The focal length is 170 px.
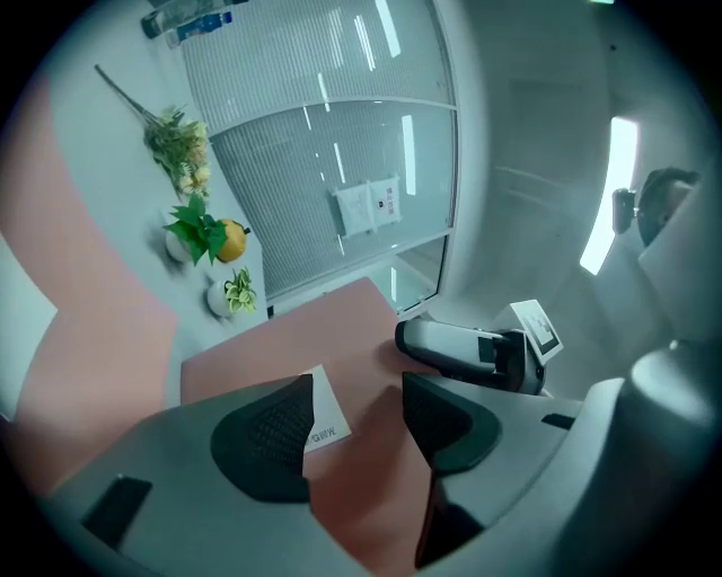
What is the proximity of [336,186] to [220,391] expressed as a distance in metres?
1.119

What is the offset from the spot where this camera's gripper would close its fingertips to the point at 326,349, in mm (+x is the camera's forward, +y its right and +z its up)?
(24, -35, 5)

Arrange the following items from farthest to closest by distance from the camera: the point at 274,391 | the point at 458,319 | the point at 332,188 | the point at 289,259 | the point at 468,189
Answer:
the point at 458,319 > the point at 468,189 > the point at 289,259 > the point at 332,188 > the point at 274,391

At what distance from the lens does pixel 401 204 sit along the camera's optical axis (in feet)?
3.961

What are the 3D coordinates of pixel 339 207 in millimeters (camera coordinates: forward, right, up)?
(1046, -132, 541)

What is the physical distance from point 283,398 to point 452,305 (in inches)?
100.30

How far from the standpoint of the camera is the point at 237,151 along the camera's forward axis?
61.9 cm

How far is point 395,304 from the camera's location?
2150 millimetres

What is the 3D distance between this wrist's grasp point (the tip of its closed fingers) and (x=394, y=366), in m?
0.021

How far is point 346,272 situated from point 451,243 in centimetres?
121.6

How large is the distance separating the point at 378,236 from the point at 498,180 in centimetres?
156.9

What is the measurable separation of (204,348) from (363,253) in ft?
4.056

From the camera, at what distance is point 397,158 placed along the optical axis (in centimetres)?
98.4

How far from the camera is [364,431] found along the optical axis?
0.095m

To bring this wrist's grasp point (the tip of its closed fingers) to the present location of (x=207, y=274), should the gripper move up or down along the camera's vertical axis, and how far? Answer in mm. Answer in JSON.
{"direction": "up", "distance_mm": 83}

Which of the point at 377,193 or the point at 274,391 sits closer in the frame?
the point at 274,391

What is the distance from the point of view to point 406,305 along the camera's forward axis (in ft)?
6.948

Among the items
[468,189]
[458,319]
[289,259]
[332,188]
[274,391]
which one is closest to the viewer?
[274,391]

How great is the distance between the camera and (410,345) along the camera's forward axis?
0.113 m

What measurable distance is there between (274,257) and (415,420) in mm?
1186

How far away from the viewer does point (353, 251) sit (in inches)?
50.68

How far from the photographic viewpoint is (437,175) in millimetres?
1169

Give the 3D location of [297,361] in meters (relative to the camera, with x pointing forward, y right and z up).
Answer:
(0.131, -0.051, -0.059)

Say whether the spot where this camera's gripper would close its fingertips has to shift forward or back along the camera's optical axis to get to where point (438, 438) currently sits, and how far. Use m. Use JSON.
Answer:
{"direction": "back", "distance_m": 0.053}

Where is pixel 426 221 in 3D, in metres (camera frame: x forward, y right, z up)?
(1.403, 0.605, 0.617)

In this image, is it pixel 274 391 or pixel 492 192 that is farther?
pixel 492 192

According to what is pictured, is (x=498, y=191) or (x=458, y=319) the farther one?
(x=458, y=319)
